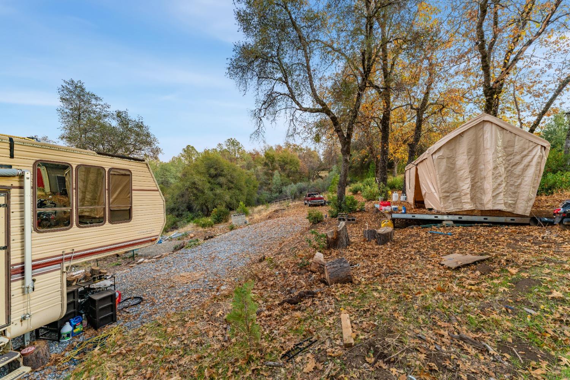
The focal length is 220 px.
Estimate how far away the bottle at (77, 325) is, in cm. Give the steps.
Edges: (76, 316), (76, 335)
True span: about 34.6 cm
Apparent span = 335 - 316 = 19 px
Depth = focal length * true span / apparent span = 220 * 34.6 / 19 = 400.6 cm
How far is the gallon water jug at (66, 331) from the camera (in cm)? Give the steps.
Edges: (67, 321), (65, 341)
True span: about 33.3 cm
Apparent span = sqrt((67 - 65)^2 + (341 - 321)^2) = 20 px
Depth = focal length * true span / apparent span = 220 * 33.3 / 20 = 366.3 cm
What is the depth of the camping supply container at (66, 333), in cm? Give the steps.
Edges: (67, 321), (65, 341)
True span: about 33.3 cm
Apparent span = sqrt((67 - 65)^2 + (341 - 321)^2) = 20 px
Depth = focal length * true span / apparent span = 220 * 33.3 / 20 = 366.3 cm
